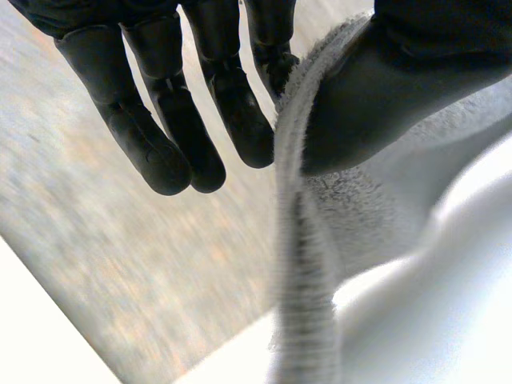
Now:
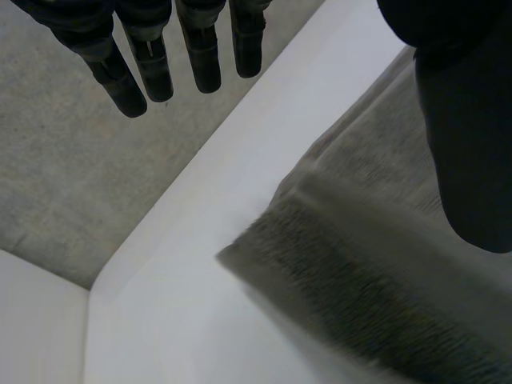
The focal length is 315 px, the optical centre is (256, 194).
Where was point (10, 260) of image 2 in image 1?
[92, 360]
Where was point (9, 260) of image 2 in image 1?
[92, 359]
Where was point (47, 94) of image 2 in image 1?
[182, 212]
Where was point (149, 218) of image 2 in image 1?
[231, 353]
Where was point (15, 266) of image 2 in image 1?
[95, 369]
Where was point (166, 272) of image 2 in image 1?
out of view
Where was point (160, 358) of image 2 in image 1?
out of view
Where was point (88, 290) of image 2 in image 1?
out of view
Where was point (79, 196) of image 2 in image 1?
[174, 310]
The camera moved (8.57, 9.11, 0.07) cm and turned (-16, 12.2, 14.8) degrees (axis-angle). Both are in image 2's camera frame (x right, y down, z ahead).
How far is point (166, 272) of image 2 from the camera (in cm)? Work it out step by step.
In image 1: out of view, so can't triangulate
Depth ≈ 38.1 cm
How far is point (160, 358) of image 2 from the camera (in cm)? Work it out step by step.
In image 1: out of view, so can't triangulate
Depth ≈ 28.5 cm
